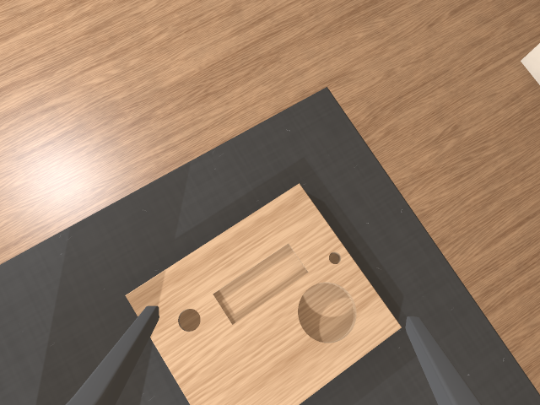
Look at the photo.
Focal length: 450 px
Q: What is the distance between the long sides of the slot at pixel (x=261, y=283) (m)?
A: 0.03
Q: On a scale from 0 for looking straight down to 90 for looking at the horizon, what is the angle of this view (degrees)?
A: 14
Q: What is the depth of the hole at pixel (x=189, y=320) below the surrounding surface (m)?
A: 0.01
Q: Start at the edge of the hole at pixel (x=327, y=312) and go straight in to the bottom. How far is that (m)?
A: 0.01
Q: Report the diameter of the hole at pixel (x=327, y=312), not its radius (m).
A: 0.05
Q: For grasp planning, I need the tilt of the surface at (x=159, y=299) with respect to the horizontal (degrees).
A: 0
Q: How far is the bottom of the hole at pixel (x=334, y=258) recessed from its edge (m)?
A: 0.01
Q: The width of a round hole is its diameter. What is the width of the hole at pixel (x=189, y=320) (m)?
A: 0.02
